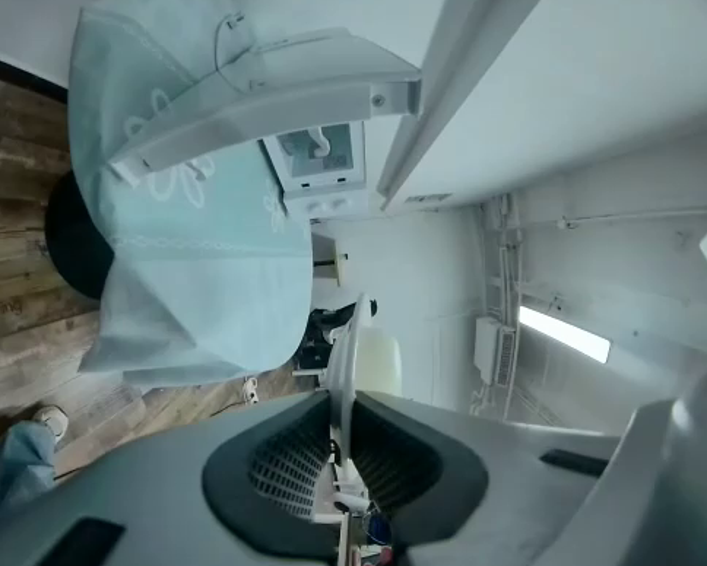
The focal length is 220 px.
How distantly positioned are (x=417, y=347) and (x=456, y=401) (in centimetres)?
151.0

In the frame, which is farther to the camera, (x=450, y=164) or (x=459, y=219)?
(x=459, y=219)

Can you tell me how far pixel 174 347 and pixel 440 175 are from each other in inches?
87.01

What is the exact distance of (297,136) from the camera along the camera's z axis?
610 mm

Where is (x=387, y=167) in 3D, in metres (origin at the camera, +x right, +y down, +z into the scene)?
(0.335, -1.101, 1.950)

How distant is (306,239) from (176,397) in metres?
1.049

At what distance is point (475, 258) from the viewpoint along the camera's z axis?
3.717m

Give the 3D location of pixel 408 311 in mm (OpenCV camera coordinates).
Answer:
(937, 485, 3710)

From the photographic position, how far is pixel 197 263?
0.266m

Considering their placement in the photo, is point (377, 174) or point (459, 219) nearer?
point (377, 174)

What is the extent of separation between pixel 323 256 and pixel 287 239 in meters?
2.851

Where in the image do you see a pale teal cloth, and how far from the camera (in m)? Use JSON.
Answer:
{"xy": [192, 247], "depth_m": 0.254}

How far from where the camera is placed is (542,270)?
2.429 metres

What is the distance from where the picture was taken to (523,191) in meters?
2.487

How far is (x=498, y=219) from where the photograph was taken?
3.110m

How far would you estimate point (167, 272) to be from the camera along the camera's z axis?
209 millimetres

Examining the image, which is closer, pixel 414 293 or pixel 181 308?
pixel 181 308

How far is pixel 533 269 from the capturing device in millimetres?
2600

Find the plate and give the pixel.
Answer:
(344, 350)
